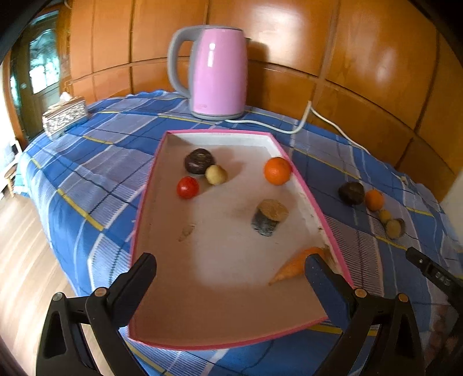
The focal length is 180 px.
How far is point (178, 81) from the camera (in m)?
0.333
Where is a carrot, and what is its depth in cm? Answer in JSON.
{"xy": [293, 268], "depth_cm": 14.9}
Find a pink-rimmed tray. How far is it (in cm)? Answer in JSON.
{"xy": [209, 295], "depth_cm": 13.8}
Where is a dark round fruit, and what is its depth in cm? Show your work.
Location: (200, 158)
Edges: (187, 171), (209, 151)
Size in pixels = √((209 - 187)² + (171 - 151)²) = 30 px
True size ≈ 4.1 cm
Depth = focal length · true size / size in pixels = 180 · 4.1 / 30 = 24.6 cm
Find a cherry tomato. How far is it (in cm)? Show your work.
Location: (188, 186)
Edges: (176, 187), (198, 187)
Size in pixels = 198 - 176 = 22 px
True size ≈ 2.6 cm
Depth = focal length · true size / size in pixels = 180 · 2.6 / 22 = 21.3 cm
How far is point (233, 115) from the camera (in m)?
0.396
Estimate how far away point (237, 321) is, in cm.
12.4
